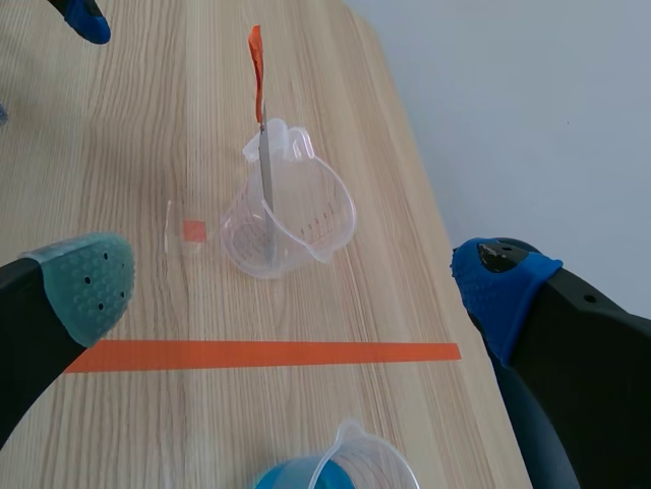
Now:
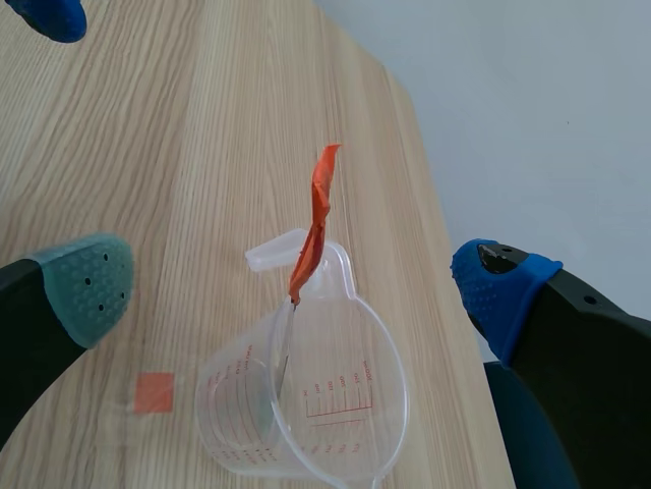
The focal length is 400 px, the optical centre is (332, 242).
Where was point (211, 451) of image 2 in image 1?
[234, 259]
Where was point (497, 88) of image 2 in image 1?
[459, 12]
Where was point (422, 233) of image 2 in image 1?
[390, 143]
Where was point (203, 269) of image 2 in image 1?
[215, 162]
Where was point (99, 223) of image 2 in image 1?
[142, 132]
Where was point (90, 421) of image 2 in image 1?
[159, 241]
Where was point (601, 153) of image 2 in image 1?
[558, 60]
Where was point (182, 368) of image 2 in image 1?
[210, 219]
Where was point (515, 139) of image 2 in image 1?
[480, 59]
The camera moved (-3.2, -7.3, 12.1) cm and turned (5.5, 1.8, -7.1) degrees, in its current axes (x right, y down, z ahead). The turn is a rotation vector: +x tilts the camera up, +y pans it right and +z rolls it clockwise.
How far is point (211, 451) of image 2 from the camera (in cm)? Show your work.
Match in image 1: (234, 259)
Lens distortion: small
Corrected for the turn = (234, 259) rotated by (-5.5, -1.8, 7.1) degrees = (216, 285)
Shift in y = 285 − 451 = -166 px
Pixels from centre = 285 − 242 = 43 px
Depth = (focal length × move down − pixels from centre × move ahead) ÷ shift = (400 × (-7.3) − 43 × 12.1) ÷ (-166) = (-2920 − 520.3) ÷ (-166) = -3440.3 ÷ (-166) = 20.7 cm
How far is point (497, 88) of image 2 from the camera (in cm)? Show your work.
Match in image 1: (459, 12)
Lens distortion: small
Corrected for the turn = (459, 12) rotated by (-5.5, -1.8, 7.1) degrees = (463, 78)
Shift in x = 463 − 497 = -34 px
Pixels from centre = 463 − 332 = 131 px
Depth = (focal length × move right − pixels from centre × move ahead) ÷ shift = (400 × (-3.2) − 131 × 12.1) ÷ (-34) = (-1280 − 1585.1) ÷ (-34) = -2865.1 ÷ (-34) = 84.3 cm
